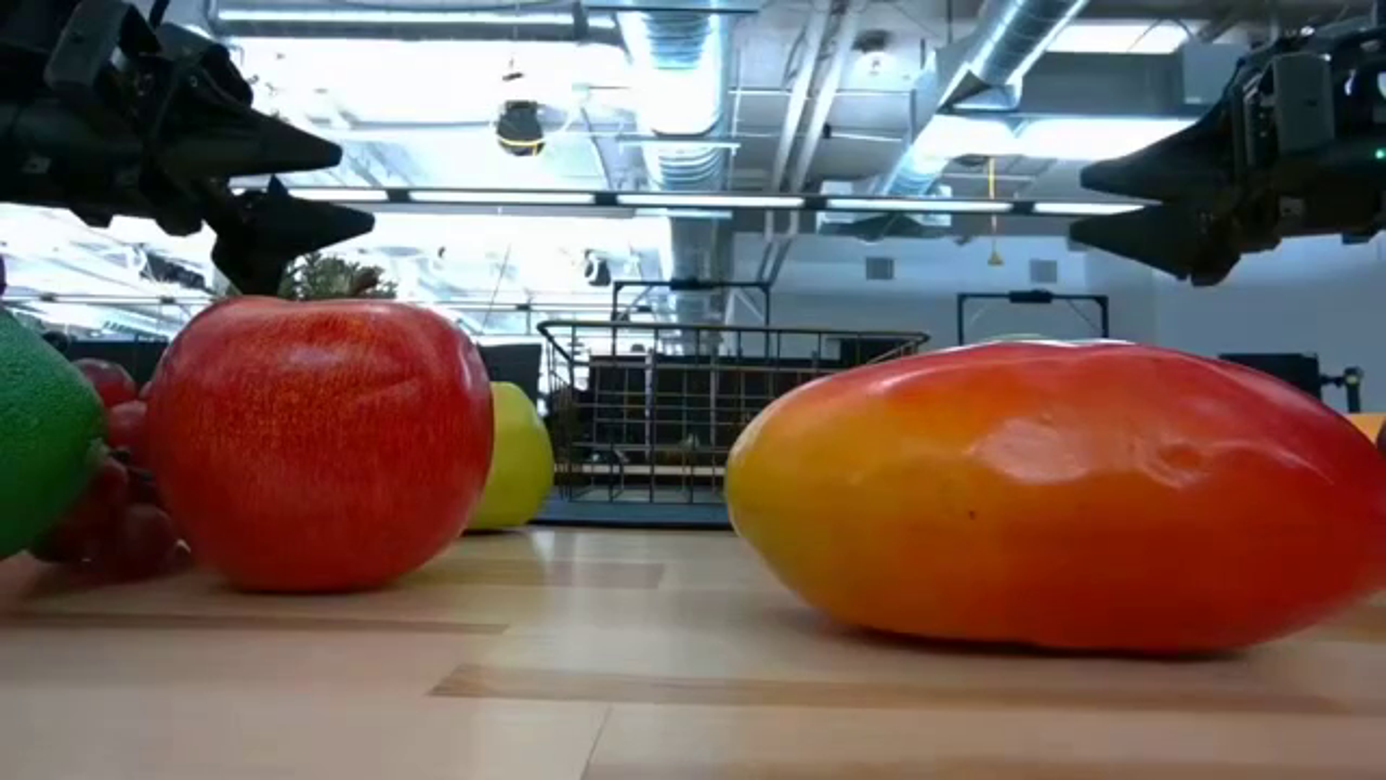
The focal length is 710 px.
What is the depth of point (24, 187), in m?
0.37
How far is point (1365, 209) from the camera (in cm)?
36.7
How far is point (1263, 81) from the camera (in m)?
0.34
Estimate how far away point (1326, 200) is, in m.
0.37
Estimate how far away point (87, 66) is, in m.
0.30
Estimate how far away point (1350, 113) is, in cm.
36.9
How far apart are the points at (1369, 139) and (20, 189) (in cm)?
69.9
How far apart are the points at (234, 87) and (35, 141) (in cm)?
10.3
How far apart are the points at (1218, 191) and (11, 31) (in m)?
0.62
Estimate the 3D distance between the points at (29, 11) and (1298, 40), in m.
0.66
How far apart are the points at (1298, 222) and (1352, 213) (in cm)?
2.6
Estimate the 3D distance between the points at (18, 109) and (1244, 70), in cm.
66.3
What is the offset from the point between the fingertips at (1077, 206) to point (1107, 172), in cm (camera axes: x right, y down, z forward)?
-0.8, -0.7, -4.6
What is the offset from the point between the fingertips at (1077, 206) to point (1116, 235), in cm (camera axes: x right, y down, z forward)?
3.9, 1.2, 2.6
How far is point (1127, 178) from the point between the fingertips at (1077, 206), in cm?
5.2
